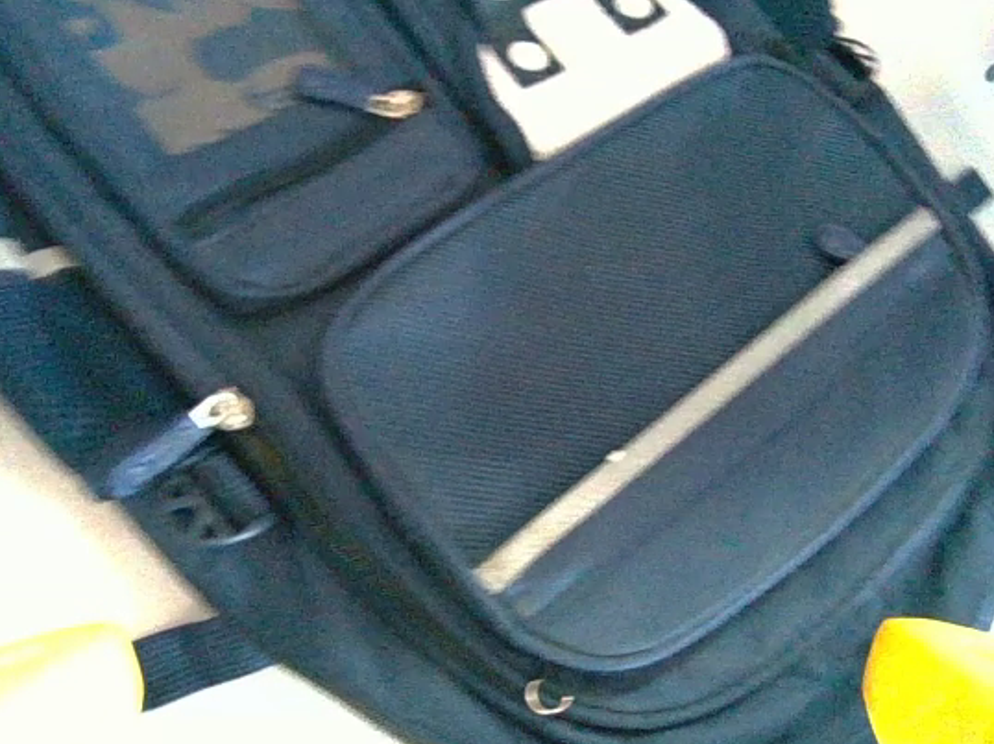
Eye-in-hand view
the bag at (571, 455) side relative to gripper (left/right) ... right
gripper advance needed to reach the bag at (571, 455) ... 12.9 centimeters
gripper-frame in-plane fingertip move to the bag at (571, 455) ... right by 2.4 centimeters, down by 4.6 centimeters
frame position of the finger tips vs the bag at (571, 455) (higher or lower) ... lower
